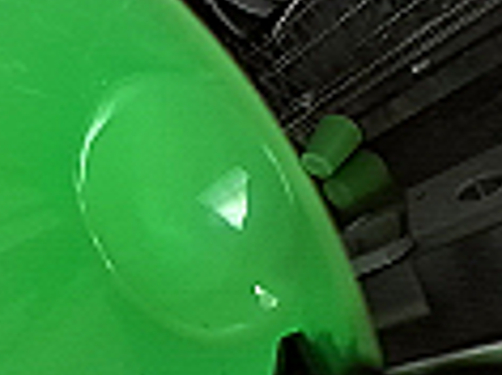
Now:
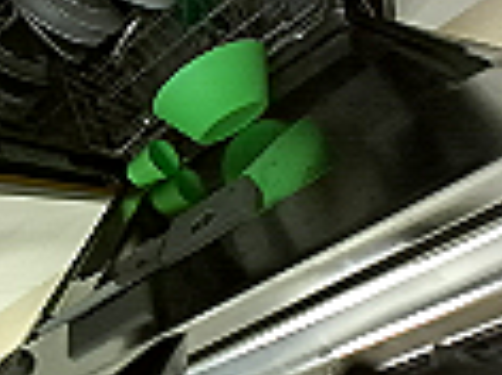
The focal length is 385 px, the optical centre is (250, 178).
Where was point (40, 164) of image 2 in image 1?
hidden
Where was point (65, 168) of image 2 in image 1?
hidden
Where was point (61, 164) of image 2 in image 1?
hidden
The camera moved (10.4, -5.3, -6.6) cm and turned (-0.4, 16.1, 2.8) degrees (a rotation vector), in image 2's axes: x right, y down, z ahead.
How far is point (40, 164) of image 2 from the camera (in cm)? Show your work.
Match in image 1: hidden, so can't triangulate
Depth by eye ≈ 60.1 cm
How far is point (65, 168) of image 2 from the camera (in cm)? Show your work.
Match in image 1: hidden, so can't triangulate
Depth by eye ≈ 62.8 cm
